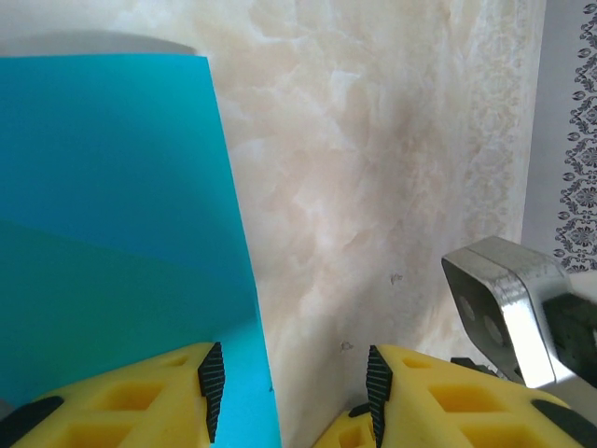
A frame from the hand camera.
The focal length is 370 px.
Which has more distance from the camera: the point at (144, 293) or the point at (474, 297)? the point at (474, 297)
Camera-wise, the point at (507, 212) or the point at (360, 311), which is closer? the point at (360, 311)
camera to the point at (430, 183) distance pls 218 mm
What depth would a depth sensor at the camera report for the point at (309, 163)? 126 mm
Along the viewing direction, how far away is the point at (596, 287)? 105 mm
